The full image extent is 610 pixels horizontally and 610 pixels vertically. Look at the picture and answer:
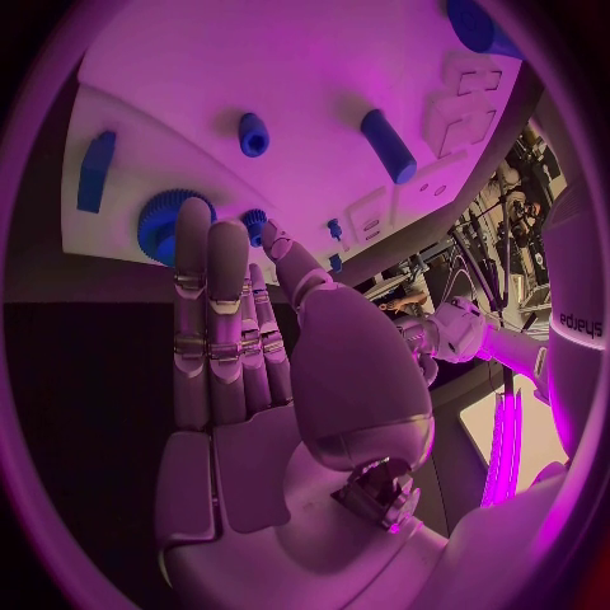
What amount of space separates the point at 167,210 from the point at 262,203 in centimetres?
7.3

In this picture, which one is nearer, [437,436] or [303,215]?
[303,215]

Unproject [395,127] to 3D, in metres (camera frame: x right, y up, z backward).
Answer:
(0.069, 0.101, -0.086)

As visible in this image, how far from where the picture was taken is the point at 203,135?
0.055 metres

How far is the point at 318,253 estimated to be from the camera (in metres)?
0.257

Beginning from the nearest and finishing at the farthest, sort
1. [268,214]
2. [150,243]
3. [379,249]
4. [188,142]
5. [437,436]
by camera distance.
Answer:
[188,142], [150,243], [268,214], [379,249], [437,436]

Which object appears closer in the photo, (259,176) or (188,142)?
(188,142)

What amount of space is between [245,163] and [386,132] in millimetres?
79

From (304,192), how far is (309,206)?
23mm

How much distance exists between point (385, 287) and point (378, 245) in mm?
1399

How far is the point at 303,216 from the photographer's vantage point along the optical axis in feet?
0.527

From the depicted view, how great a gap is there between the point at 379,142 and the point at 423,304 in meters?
1.936

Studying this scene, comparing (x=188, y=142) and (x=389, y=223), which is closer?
(x=188, y=142)

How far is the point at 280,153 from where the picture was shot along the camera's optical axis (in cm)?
8.4

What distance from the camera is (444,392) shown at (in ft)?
6.883

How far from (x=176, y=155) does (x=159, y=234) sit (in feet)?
0.142

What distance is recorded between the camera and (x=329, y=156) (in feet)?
0.320

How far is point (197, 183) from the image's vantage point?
86 mm

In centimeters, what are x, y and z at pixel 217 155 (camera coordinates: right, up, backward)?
(-4.2, 6.1, -6.9)

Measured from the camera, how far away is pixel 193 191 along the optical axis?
0.292 feet

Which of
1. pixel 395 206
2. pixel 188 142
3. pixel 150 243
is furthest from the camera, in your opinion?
pixel 395 206

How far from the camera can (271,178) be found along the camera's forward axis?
0.098 meters

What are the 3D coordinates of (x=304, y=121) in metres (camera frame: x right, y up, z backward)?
(0.002, 0.076, -0.069)
